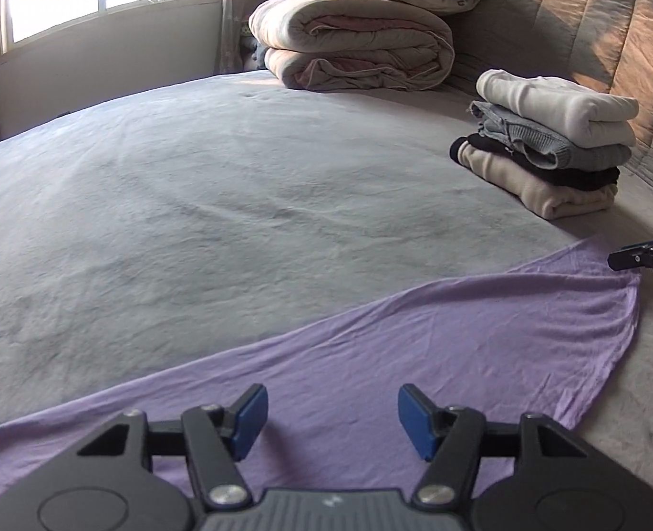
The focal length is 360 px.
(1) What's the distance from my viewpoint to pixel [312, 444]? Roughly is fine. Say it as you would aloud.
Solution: one hundred fifty-two millimetres
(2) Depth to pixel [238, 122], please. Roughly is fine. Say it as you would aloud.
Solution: five hundred eighty-six millimetres
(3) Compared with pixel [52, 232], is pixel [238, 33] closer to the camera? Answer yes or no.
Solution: no
